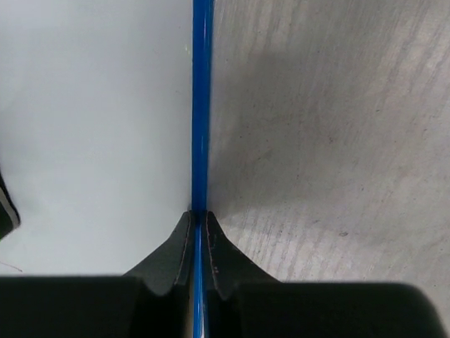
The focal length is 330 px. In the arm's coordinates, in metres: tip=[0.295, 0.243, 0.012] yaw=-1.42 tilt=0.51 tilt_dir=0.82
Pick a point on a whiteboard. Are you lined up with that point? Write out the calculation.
Whiteboard: at (71, 68)
Going straight down, the gripper lands at: (201, 214)
Gap right in the picture ≈ -0.059 m
Gap up in the picture ≈ 0.065 m
Picture right, in the arm's axes = (cos(yaw), sin(yaw)) = (cos(-1.42), sin(-1.42)) = (0.150, -0.989)
Picture up, in the arm's axes = (-sin(yaw), cos(yaw)) = (0.989, 0.150)
Move = gap right × picture right + gap up × picture up = -0.059 × (0.150, -0.989) + 0.065 × (0.989, 0.150) = (0.055, 0.068) m
New position = tip + move = (0.295, 0.243) + (0.055, 0.068) = (0.350, 0.311) m
Length of the move = √(0.055² + 0.068²) = 0.087 m
Lined up (within 0.02 m)? 0.087 ≥ 0.02, so no
